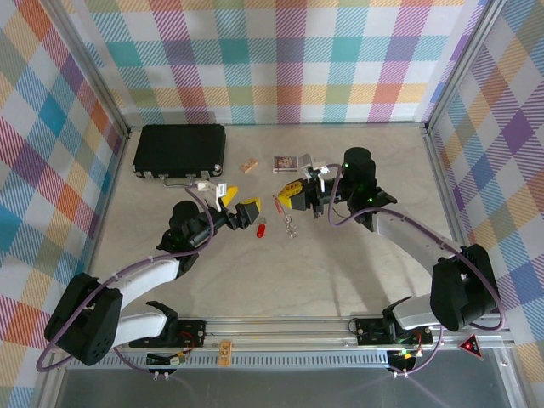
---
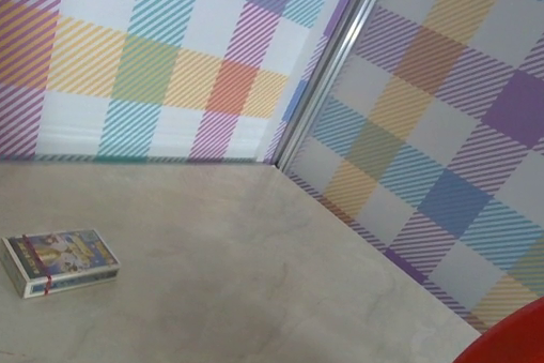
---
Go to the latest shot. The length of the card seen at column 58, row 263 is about 3.6 inches.
